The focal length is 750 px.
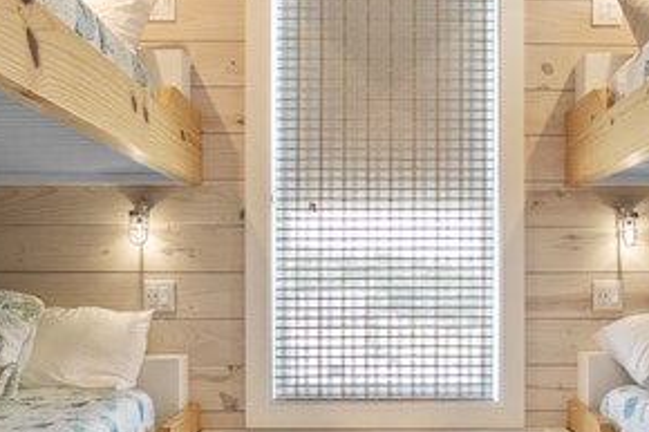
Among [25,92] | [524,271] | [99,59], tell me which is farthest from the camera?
[524,271]

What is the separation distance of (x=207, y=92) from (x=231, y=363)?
0.89 m

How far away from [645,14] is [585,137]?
0.38 meters

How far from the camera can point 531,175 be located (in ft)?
7.95

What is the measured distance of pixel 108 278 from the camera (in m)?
2.50

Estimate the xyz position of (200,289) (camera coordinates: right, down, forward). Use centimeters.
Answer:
(-40, 25, 248)

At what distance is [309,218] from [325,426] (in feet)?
2.23

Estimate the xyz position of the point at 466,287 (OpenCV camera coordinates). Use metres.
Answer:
(0.47, 0.24, 2.41)

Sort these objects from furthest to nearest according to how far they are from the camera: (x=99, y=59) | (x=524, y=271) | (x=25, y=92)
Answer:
1. (x=524, y=271)
2. (x=99, y=59)
3. (x=25, y=92)

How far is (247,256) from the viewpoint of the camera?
96.7 inches

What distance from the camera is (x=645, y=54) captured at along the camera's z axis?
72.9 inches

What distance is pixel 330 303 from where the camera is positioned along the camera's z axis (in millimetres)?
2437

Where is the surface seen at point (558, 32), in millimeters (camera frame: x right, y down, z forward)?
(777, -603, 2464)

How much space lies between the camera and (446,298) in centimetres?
241

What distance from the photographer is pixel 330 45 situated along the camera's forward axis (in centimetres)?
250

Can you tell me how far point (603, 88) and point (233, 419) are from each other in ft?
5.09

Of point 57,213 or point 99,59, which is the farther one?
point 57,213

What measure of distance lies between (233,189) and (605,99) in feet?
3.91

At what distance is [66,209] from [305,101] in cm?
85

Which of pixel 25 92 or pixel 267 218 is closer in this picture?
pixel 25 92

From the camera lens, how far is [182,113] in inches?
91.4

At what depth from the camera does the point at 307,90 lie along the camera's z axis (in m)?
2.49
